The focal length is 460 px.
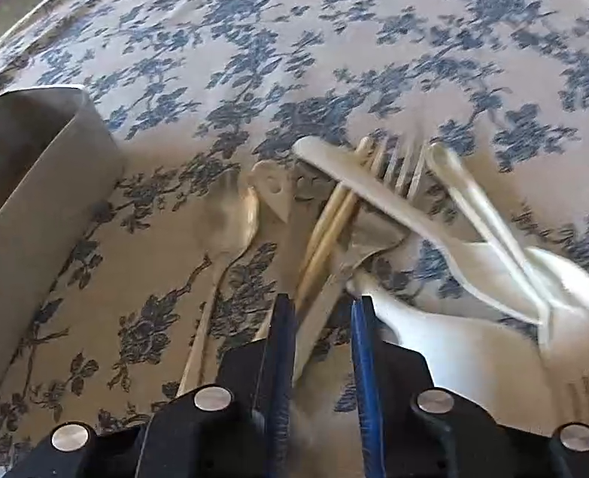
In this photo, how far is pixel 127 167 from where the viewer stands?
27.1 centimetres

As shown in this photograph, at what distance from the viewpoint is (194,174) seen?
0.249 meters

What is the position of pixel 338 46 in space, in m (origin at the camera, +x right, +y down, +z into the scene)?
(0.030, -0.132, 0.299)

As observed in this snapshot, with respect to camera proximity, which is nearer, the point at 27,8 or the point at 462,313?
the point at 462,313

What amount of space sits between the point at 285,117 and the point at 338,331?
0.450ft

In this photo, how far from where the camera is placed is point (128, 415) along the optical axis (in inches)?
6.85

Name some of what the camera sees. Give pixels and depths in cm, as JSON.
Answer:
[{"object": "metal spoon", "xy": [236, 217], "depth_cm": 22.4}, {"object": "fork", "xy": [402, 164], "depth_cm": 22.1}]

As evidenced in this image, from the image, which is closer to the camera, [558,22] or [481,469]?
[481,469]

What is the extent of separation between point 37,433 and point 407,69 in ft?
0.936

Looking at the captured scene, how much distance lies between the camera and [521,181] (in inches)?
7.78

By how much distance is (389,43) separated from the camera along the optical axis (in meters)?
0.288

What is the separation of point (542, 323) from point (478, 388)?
3.7 centimetres

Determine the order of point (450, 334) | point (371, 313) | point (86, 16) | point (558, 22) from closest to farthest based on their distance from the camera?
point (371, 313) → point (450, 334) → point (558, 22) → point (86, 16)

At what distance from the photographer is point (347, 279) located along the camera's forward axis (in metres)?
0.190

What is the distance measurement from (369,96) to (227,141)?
87 millimetres

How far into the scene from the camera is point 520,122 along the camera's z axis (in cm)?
21.9

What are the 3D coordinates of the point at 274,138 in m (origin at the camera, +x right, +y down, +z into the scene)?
(-0.011, -0.055, 0.253)

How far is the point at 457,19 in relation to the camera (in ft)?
0.959
